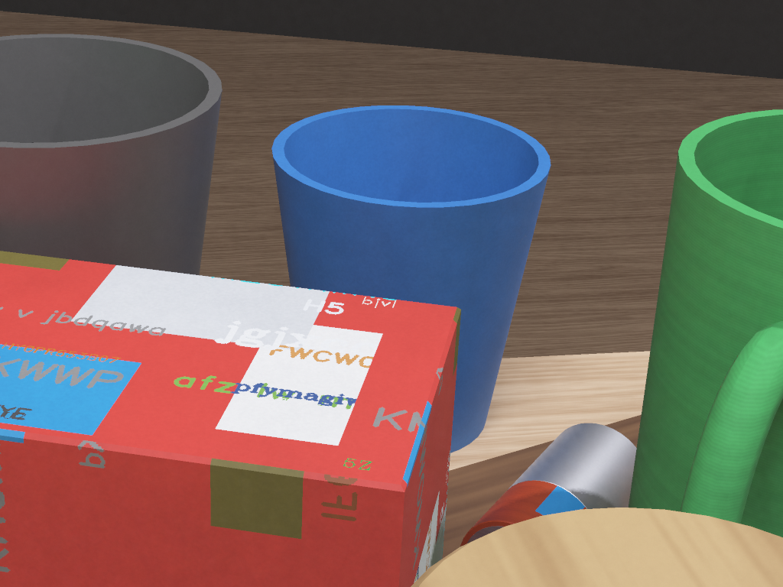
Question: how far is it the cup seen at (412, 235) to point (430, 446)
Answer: 93 mm

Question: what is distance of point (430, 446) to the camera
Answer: 276 mm

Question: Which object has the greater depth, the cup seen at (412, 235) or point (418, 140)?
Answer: point (418, 140)

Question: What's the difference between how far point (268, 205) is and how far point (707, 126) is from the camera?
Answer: 2170 mm

